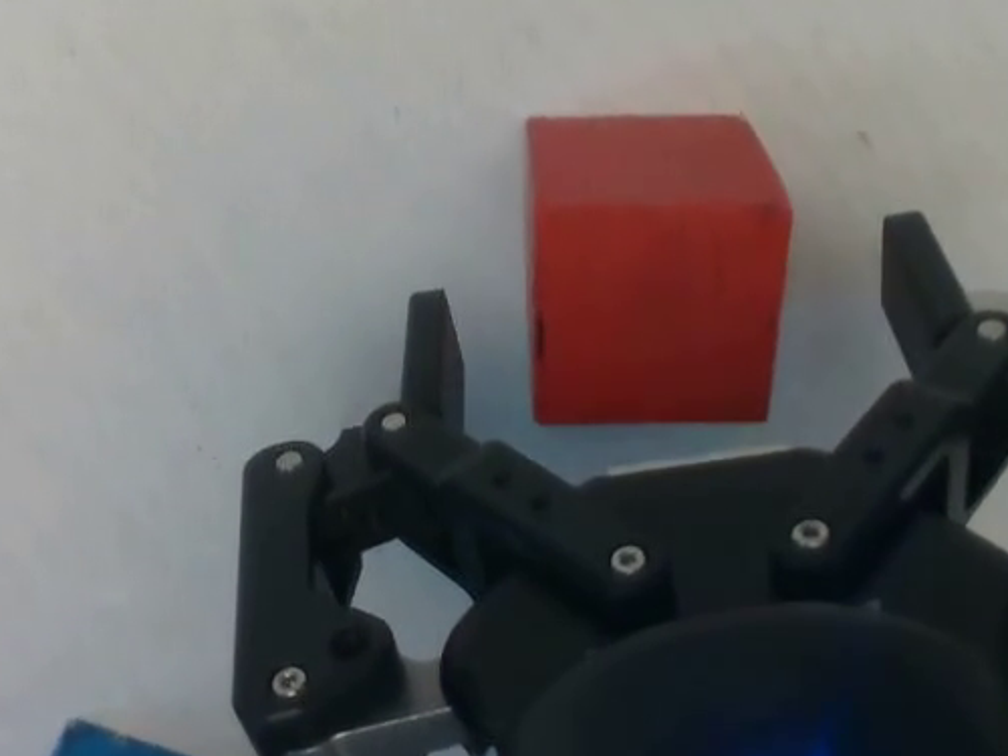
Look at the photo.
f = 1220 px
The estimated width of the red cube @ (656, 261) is 5.0 cm.
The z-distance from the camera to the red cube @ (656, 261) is 23.5 cm.
